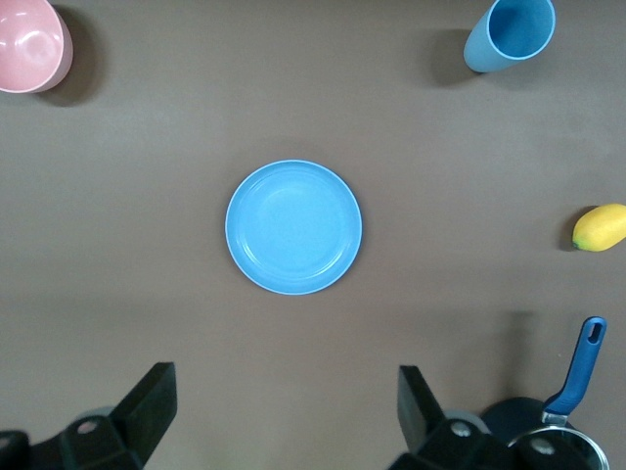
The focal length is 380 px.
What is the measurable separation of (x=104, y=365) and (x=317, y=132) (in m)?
0.51

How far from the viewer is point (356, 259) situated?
585 mm

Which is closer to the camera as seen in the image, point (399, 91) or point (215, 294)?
point (399, 91)

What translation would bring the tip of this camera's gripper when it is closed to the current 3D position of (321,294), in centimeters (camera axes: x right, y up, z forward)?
(2.0, -3.0, 43.0)

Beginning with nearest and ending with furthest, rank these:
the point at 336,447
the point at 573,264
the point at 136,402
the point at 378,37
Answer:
the point at 136,402
the point at 378,37
the point at 573,264
the point at 336,447

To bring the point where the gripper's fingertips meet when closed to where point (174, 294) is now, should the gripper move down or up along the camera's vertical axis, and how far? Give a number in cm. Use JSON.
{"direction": "down", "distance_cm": 3.1}

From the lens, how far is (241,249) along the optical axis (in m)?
0.57

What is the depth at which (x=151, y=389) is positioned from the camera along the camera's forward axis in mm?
128

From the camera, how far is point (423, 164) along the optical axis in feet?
1.85

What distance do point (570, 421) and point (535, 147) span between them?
455 mm

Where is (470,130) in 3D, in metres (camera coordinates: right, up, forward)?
(0.229, 0.156, 0.556)

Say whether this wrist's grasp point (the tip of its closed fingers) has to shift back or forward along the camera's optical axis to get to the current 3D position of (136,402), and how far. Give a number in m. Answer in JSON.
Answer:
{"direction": "back", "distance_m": 0.045}

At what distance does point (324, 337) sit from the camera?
0.60m

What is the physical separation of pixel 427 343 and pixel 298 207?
0.30 metres

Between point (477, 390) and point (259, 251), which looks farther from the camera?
point (477, 390)

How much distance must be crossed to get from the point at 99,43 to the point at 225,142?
0.23m

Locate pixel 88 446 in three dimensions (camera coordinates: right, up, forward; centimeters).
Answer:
(-6.0, -5.5, 9.8)

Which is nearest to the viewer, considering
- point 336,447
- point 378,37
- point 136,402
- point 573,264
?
point 136,402

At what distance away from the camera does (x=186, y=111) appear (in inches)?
21.73

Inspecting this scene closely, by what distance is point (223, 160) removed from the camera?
0.56 metres

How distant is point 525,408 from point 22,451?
0.67 meters

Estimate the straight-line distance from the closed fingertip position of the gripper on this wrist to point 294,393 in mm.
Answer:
497

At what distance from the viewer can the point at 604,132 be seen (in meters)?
0.56

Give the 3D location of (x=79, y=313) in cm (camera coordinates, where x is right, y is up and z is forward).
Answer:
(-37.6, -12.3, 59.9)

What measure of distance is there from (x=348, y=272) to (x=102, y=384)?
1.460 feet

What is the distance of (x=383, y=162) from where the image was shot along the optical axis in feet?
1.85

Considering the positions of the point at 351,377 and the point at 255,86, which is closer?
the point at 255,86
